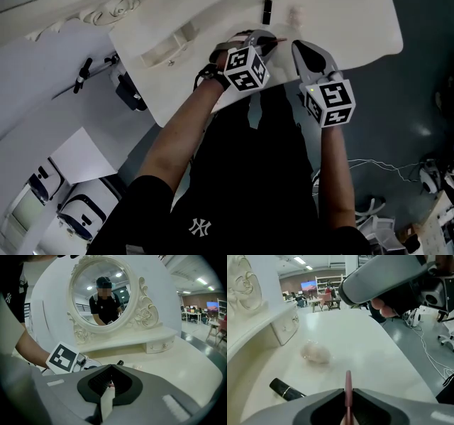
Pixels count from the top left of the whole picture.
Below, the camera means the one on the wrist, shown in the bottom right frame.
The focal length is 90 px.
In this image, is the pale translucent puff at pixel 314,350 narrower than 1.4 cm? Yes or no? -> No.
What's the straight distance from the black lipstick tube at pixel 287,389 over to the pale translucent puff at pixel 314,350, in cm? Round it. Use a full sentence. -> The Euclidean distance from the black lipstick tube at pixel 287,389 to the pale translucent puff at pixel 314,350 measures 8 cm.
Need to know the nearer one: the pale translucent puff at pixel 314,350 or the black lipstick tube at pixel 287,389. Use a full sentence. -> For the pale translucent puff at pixel 314,350 versus the black lipstick tube at pixel 287,389, closer to the camera is the black lipstick tube.
